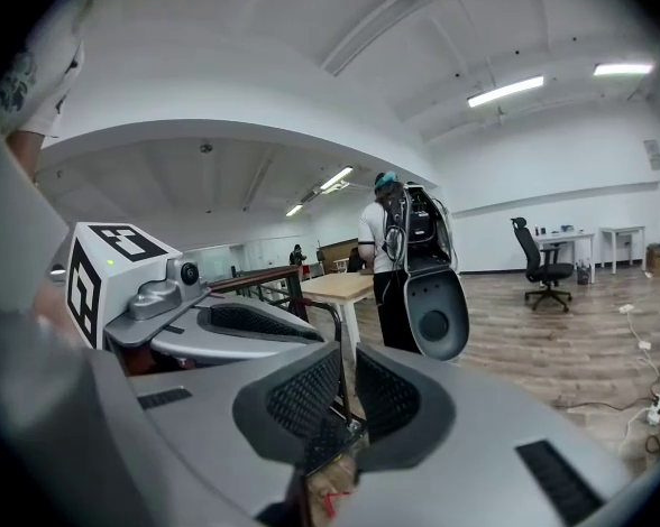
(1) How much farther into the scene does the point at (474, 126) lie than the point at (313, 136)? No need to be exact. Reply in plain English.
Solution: With the point at (313, 136) set to zero depth, the point at (474, 126) sits at 0.8 m.
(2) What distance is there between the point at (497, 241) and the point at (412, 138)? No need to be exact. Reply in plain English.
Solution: distance from the point at (497, 241) to the point at (412, 138) is roughly 2.8 m
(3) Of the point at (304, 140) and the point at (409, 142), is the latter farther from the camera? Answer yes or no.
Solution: Yes.
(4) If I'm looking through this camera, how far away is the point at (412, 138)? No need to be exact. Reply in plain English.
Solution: From the viewpoint of this photo, the point at (412, 138) is 2.7 m away.
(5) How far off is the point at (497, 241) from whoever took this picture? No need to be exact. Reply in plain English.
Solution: Along the camera's viewing axis, the point at (497, 241) is 2.6 m out.
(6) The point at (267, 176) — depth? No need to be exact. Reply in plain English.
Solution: Along the camera's viewing axis, the point at (267, 176) is 4.4 m out.
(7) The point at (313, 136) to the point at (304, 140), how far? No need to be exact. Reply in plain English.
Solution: The point at (313, 136) and the point at (304, 140) sit about 0.1 m from each other.
